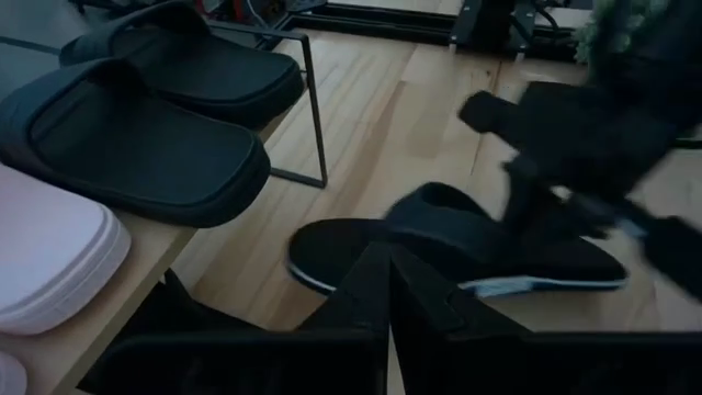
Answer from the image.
Q1. When you look at this picture and think about how far things are from the camera, which would you say is nearer, the spot at (606, 204) or the spot at (156, 126)?
A1. The spot at (606, 204), I think.

Q2. Estimate the distance from the camera to the spot at (598, 196).
A2. It's roughly 208 millimetres from the lens.

Q3. What's the distance from my viewpoint to the spot at (156, 164)?
A3. Roughly 226 millimetres.

Q4. Based on this photo, what's the distance between the spot at (606, 204) and the spot at (661, 123)?
A4. That's roughly 50 millimetres.

Q5. What depth does the camera see the spot at (387, 280) at?
A5. It's about 80 millimetres away.

Q6. Are the camera and the spot at (661, 123) separated by more than 400 millimetres?
A6. no

Q7. Guess how far the spot at (151, 187) is from the lens.
A7. 213 millimetres from the camera.

